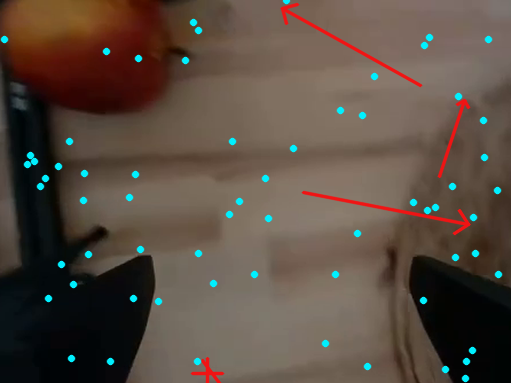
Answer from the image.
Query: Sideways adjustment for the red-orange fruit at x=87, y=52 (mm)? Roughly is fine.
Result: 93 mm to the left
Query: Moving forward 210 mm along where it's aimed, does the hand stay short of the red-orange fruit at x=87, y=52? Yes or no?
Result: No
